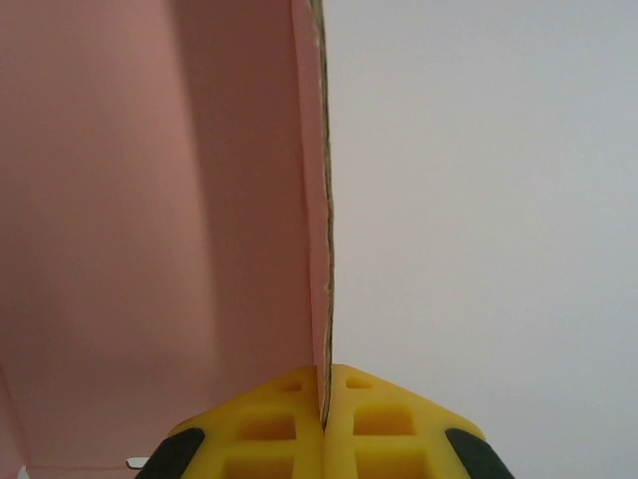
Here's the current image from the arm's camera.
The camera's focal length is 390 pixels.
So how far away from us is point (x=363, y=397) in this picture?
7.4 centimetres.
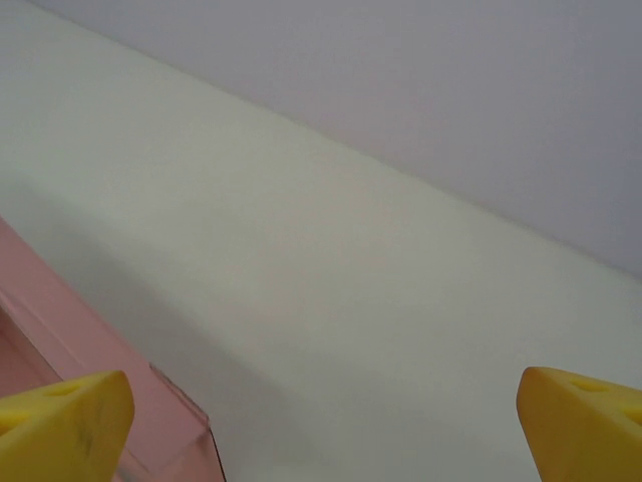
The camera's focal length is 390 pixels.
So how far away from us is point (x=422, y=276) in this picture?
45.6 centimetres.
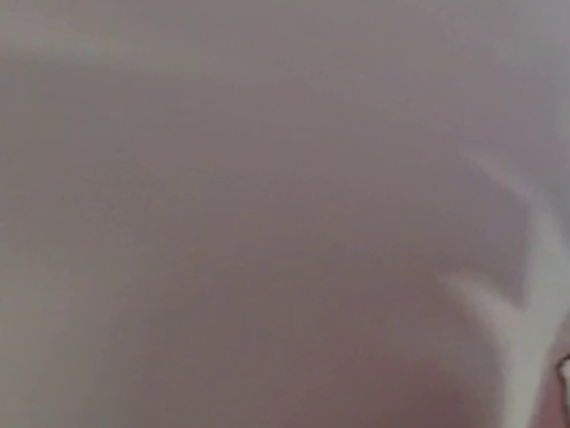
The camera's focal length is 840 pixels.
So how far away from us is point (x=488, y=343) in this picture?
30.6 centimetres.
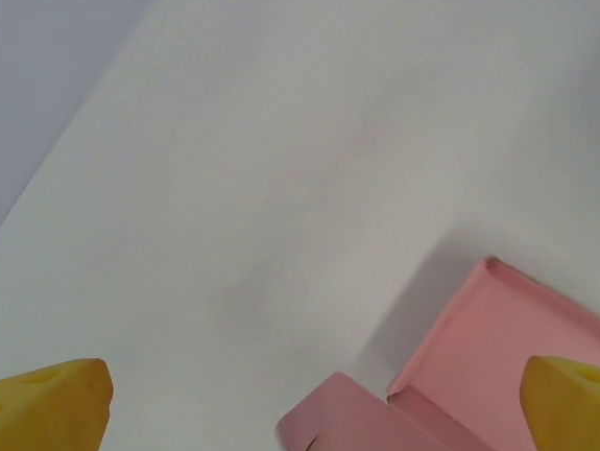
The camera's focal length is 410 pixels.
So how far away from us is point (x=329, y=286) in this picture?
31.3 centimetres.
